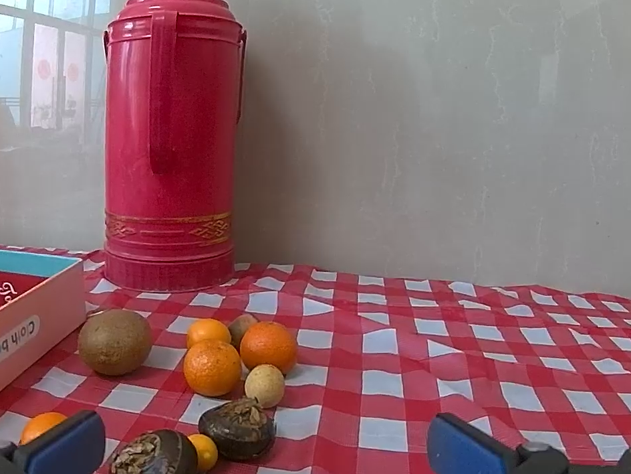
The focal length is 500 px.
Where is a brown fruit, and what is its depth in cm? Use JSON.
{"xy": [115, 343], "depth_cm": 32.9}
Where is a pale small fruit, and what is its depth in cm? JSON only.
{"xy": [265, 385], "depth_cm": 30.7}
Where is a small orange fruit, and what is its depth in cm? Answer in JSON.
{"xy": [204, 452], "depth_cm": 24.4}
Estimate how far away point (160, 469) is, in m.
0.215
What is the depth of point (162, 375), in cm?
35.0
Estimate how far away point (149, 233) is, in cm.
49.2
